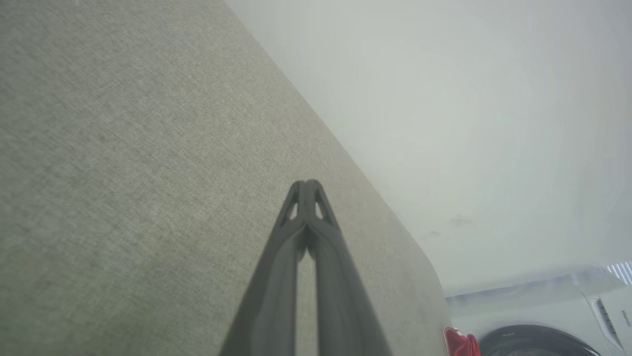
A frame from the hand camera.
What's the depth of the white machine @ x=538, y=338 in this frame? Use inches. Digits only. 33.3
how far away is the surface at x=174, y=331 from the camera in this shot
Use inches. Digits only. 5.3
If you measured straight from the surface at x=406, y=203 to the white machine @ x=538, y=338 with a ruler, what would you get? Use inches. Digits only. 29.1
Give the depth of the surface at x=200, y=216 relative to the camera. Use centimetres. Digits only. 17.2
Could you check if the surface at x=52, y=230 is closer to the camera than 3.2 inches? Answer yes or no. No
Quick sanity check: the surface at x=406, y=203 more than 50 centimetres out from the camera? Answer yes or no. Yes
